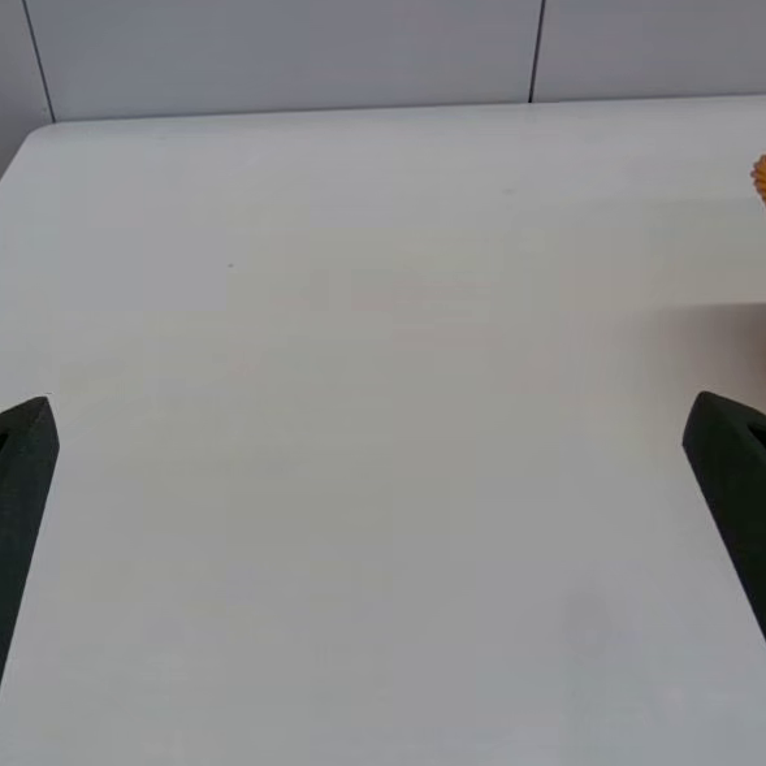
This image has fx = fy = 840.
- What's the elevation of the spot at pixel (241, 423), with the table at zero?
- It's 0.0 in up.
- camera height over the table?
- The camera is at 10.7 in.
